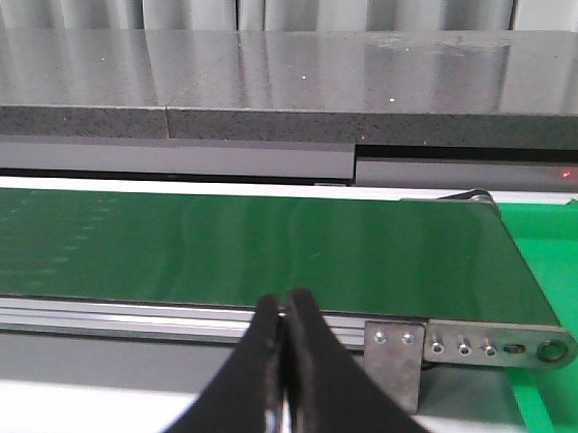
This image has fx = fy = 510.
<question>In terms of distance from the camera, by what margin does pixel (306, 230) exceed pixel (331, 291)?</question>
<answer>2.6 in</answer>
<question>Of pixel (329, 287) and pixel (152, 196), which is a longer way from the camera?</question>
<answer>pixel (152, 196)</answer>
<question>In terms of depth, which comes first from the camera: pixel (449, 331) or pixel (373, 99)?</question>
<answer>pixel (449, 331)</answer>
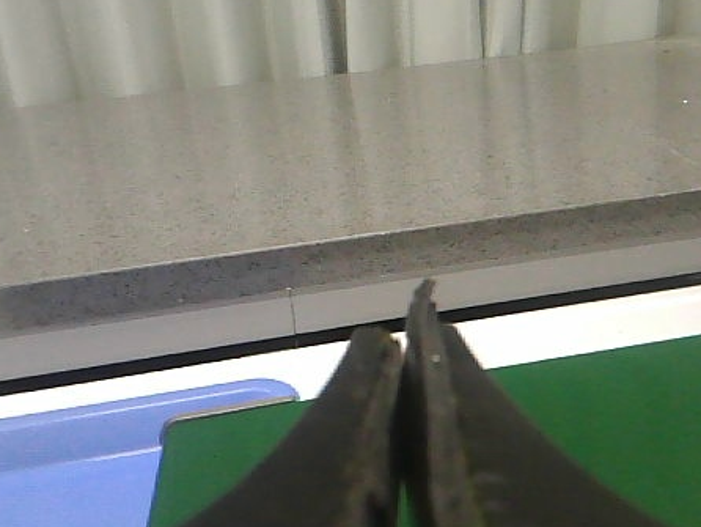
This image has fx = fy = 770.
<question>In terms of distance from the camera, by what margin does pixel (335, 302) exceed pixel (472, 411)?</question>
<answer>22.0 in</answer>
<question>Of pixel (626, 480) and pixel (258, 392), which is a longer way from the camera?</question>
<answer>pixel (258, 392)</answer>
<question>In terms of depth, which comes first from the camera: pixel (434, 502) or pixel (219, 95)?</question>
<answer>pixel (434, 502)</answer>
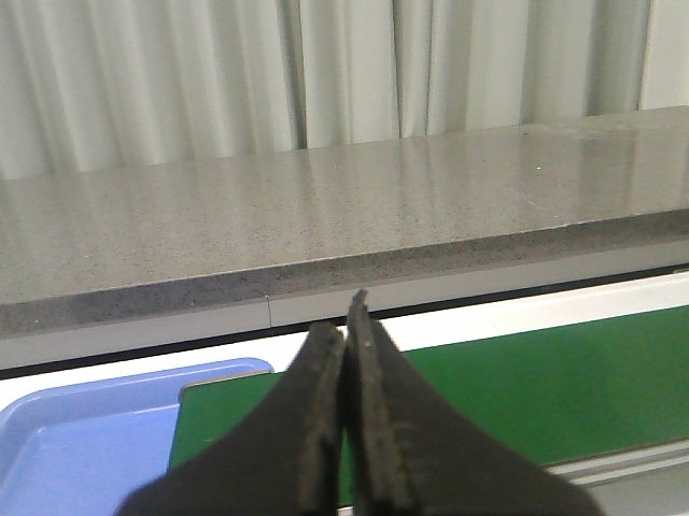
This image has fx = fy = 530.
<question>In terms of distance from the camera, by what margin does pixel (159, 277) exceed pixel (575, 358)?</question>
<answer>6.5 in</answer>
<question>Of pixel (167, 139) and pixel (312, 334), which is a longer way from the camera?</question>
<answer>pixel (167, 139)</answer>
